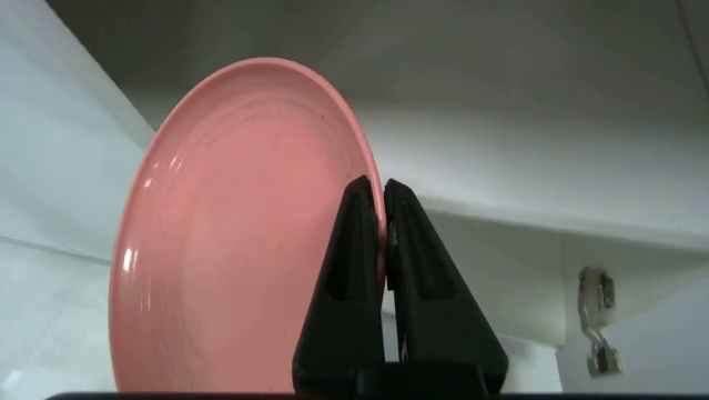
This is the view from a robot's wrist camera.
* **the plate at <233, 233> depth value:** 0.17 meters
* **the surface at <682, 110> camera range:** 0.23 meters
* **depth reading for the surface at <386, 31>:** 0.32 meters
* **straight-line distance the plate at <233, 233> to the surface at <429, 89>:** 0.18 meters
